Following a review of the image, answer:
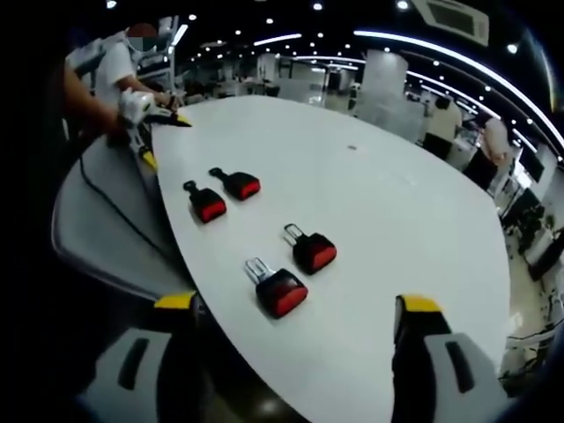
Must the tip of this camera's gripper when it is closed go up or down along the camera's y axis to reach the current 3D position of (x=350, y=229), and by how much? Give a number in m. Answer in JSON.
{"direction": "up", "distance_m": 0.037}

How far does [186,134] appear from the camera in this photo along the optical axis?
67.0 centimetres

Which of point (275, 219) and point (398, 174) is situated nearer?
point (275, 219)

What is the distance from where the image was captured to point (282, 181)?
41.4 cm

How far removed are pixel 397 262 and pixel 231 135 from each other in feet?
2.19

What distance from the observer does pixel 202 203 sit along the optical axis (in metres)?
0.29

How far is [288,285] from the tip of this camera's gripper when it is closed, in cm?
8.2

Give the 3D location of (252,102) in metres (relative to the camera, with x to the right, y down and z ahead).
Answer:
(-0.279, -0.898, 1.270)

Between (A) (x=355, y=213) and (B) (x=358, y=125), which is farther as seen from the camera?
(B) (x=358, y=125)

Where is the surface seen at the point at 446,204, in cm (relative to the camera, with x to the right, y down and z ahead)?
(49.5, -3.4, 42.5)

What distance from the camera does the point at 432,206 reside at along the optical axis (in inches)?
15.94

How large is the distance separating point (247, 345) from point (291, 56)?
16.989ft

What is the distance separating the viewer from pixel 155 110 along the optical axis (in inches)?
11.79

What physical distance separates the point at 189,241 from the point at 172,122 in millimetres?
282

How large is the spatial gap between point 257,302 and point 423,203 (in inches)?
18.72

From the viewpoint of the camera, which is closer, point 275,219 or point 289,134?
point 275,219

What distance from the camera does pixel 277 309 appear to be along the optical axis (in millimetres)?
191

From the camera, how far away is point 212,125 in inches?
29.83

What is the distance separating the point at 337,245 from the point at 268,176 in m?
0.23

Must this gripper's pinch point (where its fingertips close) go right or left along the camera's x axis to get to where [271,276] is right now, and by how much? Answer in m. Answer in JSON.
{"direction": "left", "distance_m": 0.023}

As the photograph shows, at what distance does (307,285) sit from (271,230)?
0.359 feet

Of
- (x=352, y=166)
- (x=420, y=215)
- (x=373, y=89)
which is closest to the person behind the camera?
(x=420, y=215)

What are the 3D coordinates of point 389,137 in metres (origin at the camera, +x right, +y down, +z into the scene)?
(0.552, -0.423, 0.844)

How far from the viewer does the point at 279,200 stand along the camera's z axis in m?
0.36

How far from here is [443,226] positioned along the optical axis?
35.0 centimetres

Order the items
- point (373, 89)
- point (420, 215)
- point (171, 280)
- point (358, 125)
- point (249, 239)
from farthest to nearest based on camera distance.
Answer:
point (373, 89)
point (358, 125)
point (420, 215)
point (249, 239)
point (171, 280)

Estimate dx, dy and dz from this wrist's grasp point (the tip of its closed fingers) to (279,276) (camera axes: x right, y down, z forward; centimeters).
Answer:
(-1.3, 1.1, 9.0)
